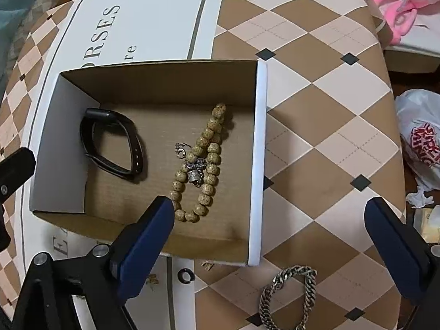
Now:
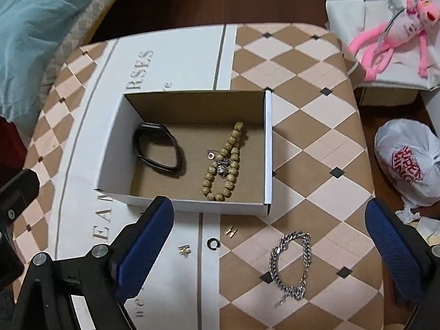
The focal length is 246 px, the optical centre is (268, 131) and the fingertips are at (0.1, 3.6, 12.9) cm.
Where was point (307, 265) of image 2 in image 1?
[309, 308]
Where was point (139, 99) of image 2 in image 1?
[85, 77]
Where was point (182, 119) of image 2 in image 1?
[147, 98]
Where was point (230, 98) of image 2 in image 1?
[209, 71]
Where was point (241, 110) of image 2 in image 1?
[225, 87]
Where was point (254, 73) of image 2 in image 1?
[248, 28]
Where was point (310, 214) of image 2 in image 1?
[318, 243]
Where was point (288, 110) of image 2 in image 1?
[294, 84]
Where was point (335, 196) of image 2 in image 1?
[355, 217]
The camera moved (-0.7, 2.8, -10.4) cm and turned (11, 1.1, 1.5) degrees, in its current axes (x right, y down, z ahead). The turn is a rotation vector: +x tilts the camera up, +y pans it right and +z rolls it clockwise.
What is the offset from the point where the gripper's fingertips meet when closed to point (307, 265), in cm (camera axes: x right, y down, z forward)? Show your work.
Match in image 1: (309, 308)
Lens distortion: too large to triangulate
Estimated depth ≈ 23.6 cm
Right of the camera ≈ 4.3 cm
Down from the camera ≈ 14.6 cm
From the fingertips = (right, down, depth) - fingertips = (4.3, 14.6, 23.6) - (0.1, 3.6, 12.9) = (4.2, 11.0, 10.7) cm
Between the fingers? no
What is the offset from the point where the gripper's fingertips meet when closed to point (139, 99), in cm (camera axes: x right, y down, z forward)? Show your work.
Match in image 1: (85, 77)
Lens distortion: too large to triangulate
Estimated depth ≈ 26.4 cm
Right of the camera ≈ -15.5 cm
Down from the camera ≈ -3.8 cm
From the fingertips = (right, down, depth) - fingertips = (-15.5, -3.8, 26.4) - (0.1, 3.6, 12.9) = (-15.6, -7.4, 13.5) cm
Between the fingers? no
